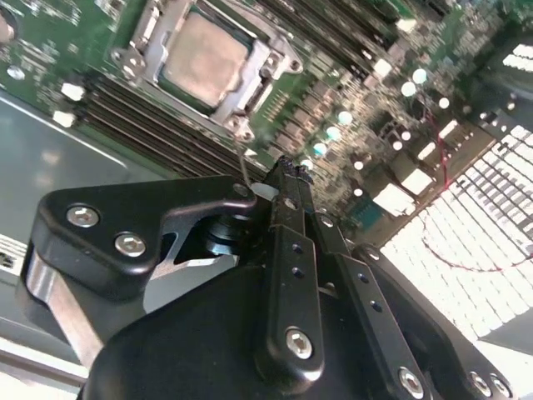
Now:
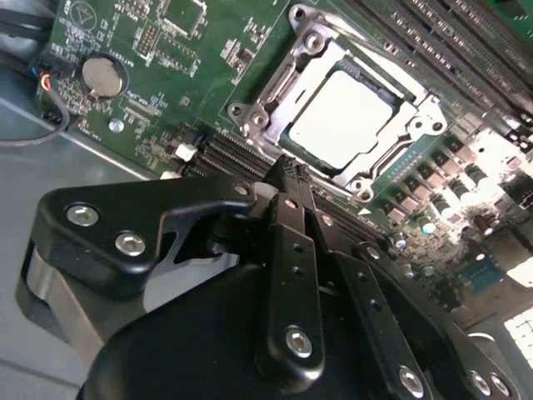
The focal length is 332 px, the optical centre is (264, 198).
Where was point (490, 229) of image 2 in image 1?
[362, 165]
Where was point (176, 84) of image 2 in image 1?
[63, 32]
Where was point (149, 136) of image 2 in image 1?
[47, 82]
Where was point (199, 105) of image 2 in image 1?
[85, 51]
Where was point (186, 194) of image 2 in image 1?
on the gripper
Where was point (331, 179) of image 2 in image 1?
[210, 118]
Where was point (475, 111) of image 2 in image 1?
[324, 50]
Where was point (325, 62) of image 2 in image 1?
[181, 6]
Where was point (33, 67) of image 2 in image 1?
out of view
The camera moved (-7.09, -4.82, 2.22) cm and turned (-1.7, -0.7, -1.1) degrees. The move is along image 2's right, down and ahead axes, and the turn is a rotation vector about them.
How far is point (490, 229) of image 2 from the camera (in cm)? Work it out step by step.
In image 1: (362, 165)
Lens distortion: small
Without the rotation = (362, 165) rotated by (1.7, 0.7, 1.1) degrees = (367, 157)
Disparity in x = 367 − 490 = -123 px
Pixels from centre = 367 − 264 = 103 px
Depth = (focal length × move right − pixels from centre × move ahead) ÷ disparity = (332 × (-7.09) − 103 × 2.22) ÷ (-123) = (-2353.88 − 228.66) ÷ (-123) = -2582.54 ÷ (-123) = 21.0 cm
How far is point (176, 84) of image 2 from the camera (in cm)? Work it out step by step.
In image 1: (63, 32)
Lens distortion: small
Without the rotation = (63, 32) rotated by (1.7, 0.7, 1.1) degrees = (69, 17)
Disparity in x = 69 − 176 = -107 px
Pixels from centre = 69 − 264 = -195 px
Depth = (focal length × move right − pixels from centre × move ahead) ÷ disparity = (332 × (-7.09) − (-195) × 2.22) ÷ (-107) = (-2353.88 − (-432.9)) ÷ (-107) = -1920.98 ÷ (-107) = 18.0 cm
